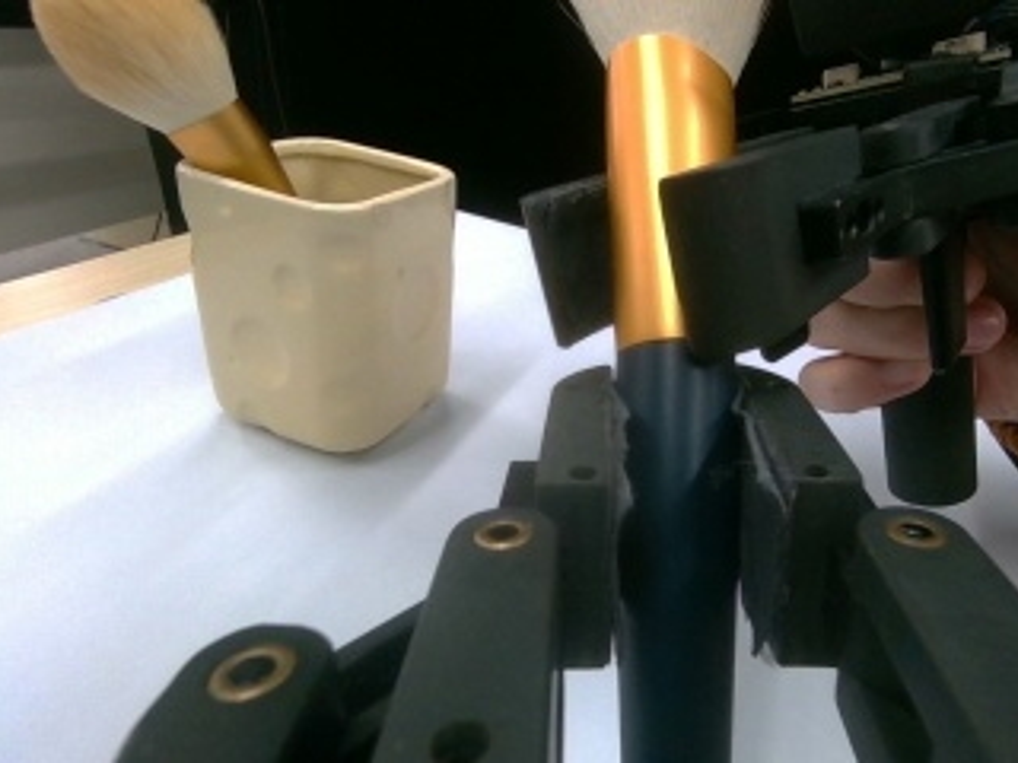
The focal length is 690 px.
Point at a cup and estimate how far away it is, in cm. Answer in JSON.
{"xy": [326, 262], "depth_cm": 24.0}
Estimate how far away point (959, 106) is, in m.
0.130
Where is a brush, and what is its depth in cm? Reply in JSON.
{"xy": [138, 49], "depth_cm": 20.9}
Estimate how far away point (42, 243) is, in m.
1.319
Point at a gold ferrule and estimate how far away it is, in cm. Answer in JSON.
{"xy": [224, 144], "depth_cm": 24.0}
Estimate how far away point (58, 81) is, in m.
1.260
